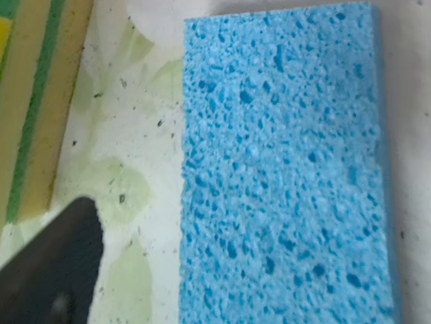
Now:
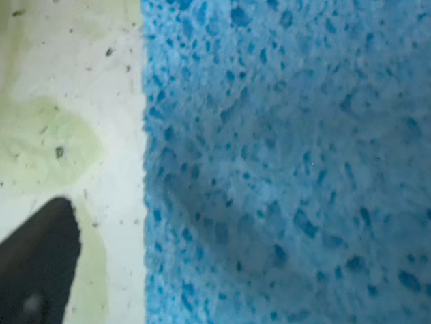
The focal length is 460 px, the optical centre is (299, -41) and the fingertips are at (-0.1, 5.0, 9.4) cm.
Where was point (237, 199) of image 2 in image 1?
[242, 224]
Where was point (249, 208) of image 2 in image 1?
[250, 231]
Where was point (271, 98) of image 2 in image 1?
[264, 152]
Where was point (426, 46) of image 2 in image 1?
[361, 116]
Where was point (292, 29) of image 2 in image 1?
[278, 105]
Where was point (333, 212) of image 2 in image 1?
[304, 232]
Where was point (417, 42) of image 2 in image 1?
[356, 113]
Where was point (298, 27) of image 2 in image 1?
[282, 103]
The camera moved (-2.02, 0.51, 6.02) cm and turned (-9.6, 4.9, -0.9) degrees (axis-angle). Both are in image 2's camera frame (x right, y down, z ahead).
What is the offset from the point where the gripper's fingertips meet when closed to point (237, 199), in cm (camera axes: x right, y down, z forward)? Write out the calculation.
Same point in image 1: (242, 224)
Lens distortion: small, but non-square pixels can throw off triangulation
Estimated depth: about 10.8 cm
Right of the camera: about -1.5 cm
Down from the camera: about 5.2 cm
Offset = (right, down, depth) - fingertips = (-1.5, 5.2, 10.8) - (-0.1, 5.0, 9.4) = (-1.4, 0.2, 1.4) cm
Between the fingers? maybe
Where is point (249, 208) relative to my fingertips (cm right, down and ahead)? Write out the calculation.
Same point in image 1: (250, 231)
Lens distortion: small, but non-square pixels can throw off triangulation
Estimated depth: about 10.7 cm
Right of the camera: about -1.2 cm
Down from the camera: about 5.4 cm
Offset = (right, down, depth) - fingertips = (-1.2, 5.4, 10.7) - (-0.1, 5.0, 9.4) = (-1.1, 0.4, 1.3) cm
Between the fingers? maybe
